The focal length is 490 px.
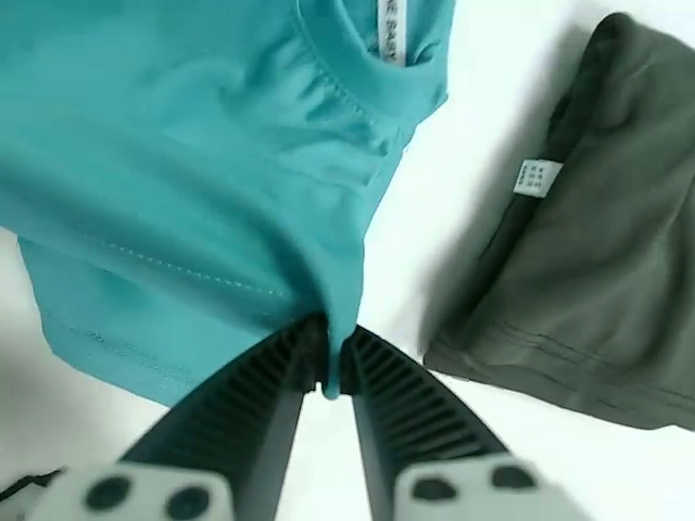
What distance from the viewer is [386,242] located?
21.9cm

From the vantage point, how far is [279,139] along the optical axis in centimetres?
19.0

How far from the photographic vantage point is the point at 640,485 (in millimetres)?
270

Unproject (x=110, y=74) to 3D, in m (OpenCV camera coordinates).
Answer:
(-0.090, -0.068, 0.179)

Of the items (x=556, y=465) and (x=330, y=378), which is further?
(x=556, y=465)

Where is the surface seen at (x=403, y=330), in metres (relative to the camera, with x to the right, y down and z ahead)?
(0.021, 0.033, 0.230)

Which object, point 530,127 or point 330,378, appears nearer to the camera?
point 330,378

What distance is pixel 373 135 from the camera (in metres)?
0.194

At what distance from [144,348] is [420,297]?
0.119 m

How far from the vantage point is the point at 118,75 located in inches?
7.07

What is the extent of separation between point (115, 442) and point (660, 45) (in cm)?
28.5

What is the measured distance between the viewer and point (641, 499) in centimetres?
27.2

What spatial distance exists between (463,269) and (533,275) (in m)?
0.038

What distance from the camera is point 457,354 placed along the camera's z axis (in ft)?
0.705

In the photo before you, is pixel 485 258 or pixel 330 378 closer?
pixel 330 378

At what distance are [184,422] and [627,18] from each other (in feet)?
0.720

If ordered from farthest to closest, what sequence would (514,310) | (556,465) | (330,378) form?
(556,465) > (514,310) > (330,378)

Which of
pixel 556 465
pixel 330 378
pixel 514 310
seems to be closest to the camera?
pixel 330 378

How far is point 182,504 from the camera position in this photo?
0.070 metres

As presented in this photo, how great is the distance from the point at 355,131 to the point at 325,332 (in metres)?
0.093

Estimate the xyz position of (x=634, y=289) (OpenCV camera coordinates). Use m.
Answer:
(0.117, 0.012, 0.208)

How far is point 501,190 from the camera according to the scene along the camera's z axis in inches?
8.79

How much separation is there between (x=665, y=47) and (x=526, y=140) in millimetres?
63
